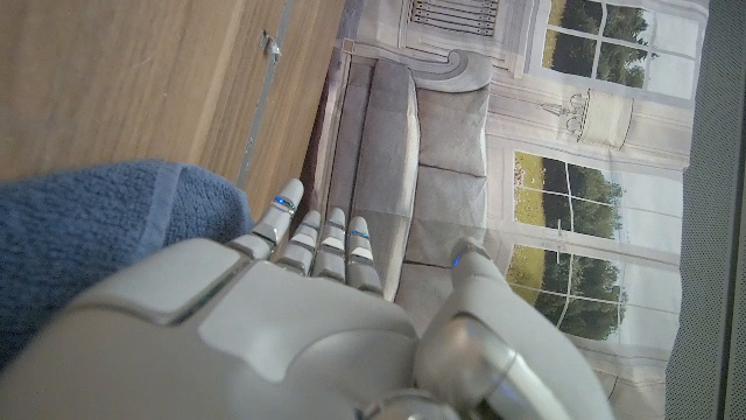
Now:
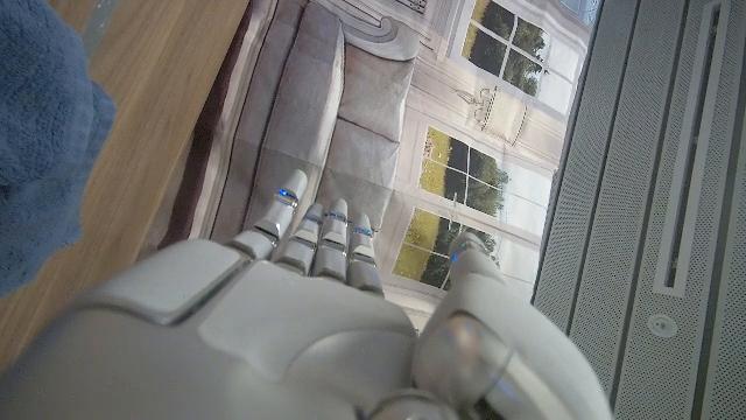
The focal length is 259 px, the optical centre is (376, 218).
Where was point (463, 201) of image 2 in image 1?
[569, 227]
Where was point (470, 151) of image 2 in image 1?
[568, 167]
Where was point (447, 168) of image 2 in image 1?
[543, 193]
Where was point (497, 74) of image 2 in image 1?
[588, 74]
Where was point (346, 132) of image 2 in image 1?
[429, 178]
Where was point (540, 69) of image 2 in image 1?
[645, 54]
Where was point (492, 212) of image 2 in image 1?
[608, 235]
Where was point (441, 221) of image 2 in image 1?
[546, 254]
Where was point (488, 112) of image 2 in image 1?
[583, 119]
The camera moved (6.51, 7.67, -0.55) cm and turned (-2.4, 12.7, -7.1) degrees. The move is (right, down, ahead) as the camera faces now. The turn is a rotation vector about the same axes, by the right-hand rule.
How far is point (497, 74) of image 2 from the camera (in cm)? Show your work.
Same point in image 1: (588, 74)
Lens distortion: small, but non-square pixels can throw off triangulation
Depth by eye ≈ 70.6 cm
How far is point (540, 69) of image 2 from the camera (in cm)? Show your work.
Same point in image 1: (645, 54)
Lens distortion: small, but non-square pixels can throw off triangulation
Depth by eye ≈ 74.1 cm
